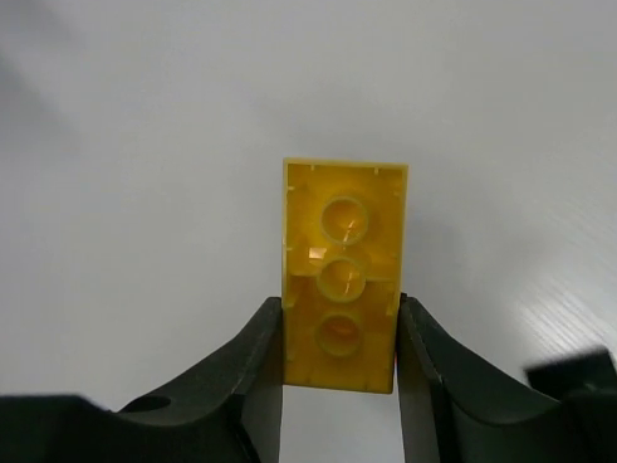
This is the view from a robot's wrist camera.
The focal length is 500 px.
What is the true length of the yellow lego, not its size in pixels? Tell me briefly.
Around 6.2cm, longest side.
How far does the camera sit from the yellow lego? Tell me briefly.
Roughly 12.7cm.
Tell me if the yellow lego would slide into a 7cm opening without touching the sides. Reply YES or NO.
YES
